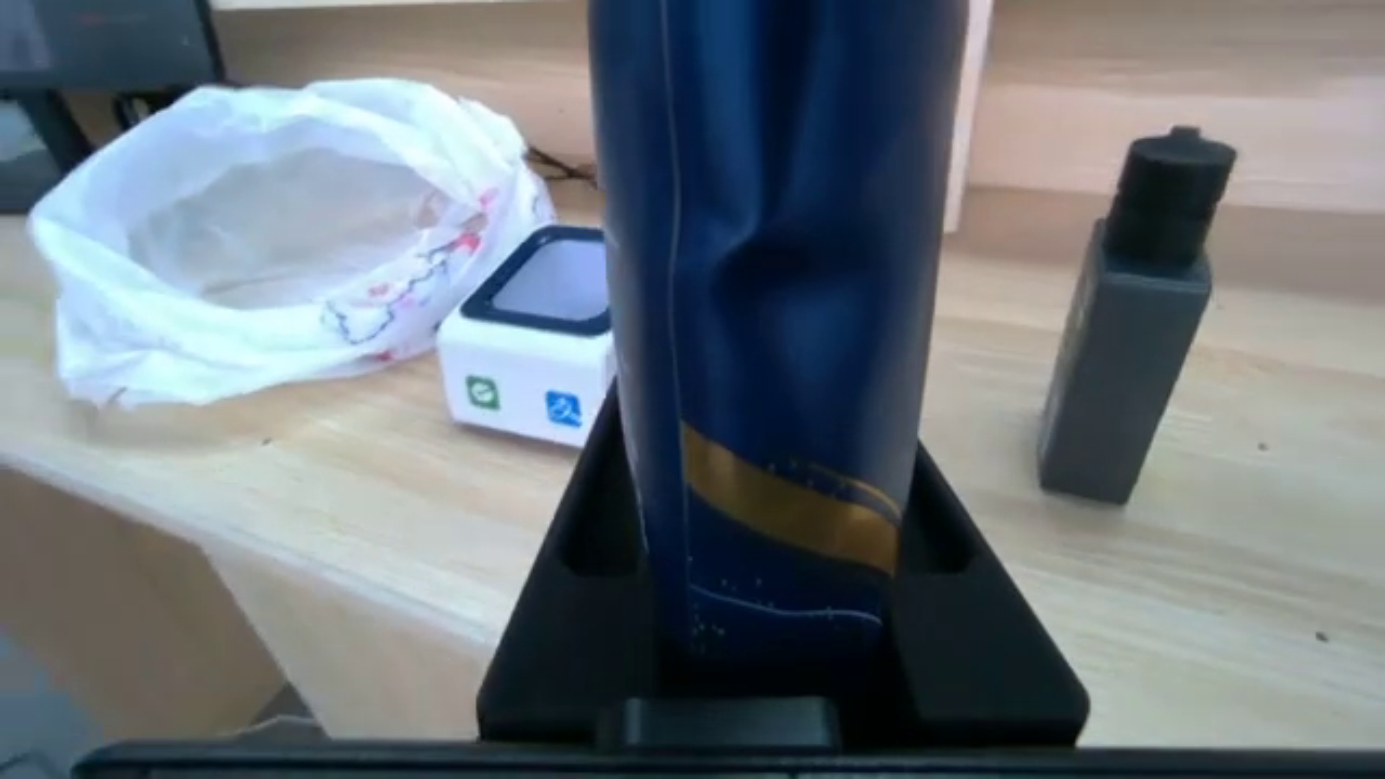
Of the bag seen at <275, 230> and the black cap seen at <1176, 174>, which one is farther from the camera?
The bag is further away.
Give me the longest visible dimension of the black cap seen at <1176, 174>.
That's around 4.8 cm.
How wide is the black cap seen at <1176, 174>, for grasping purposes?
That'd be about 3.1 cm.
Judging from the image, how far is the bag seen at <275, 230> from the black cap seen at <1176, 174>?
They're about 60.4 cm apart.
